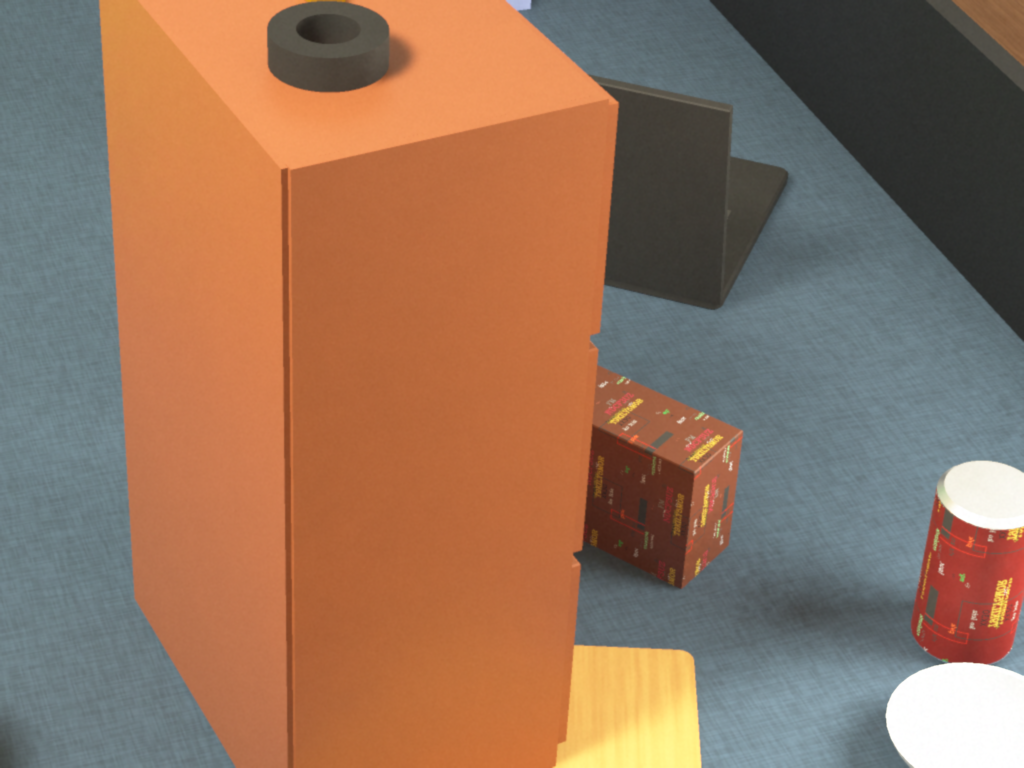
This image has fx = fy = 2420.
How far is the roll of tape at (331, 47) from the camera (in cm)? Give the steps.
True size ≈ 5.9 cm
Edge pixels: (267, 47), (388, 47)
Size in the image = 388 - 267 = 121 px
Depth = focal length * true size / size in the image = 2420 * 5.9 / 121 = 118.0 cm
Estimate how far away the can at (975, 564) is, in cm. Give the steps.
True size ≈ 13.1 cm
Edge pixels: (957, 662), (995, 462)
Size in the image = sqrt((995 - 957)^2 + (662 - 462)^2) = 204 px
Depth = focal length * true size / size in the image = 2420 * 13.1 / 204 = 155.4 cm
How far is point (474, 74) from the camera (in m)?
1.198
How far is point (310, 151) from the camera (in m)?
1.130
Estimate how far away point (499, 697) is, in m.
1.390
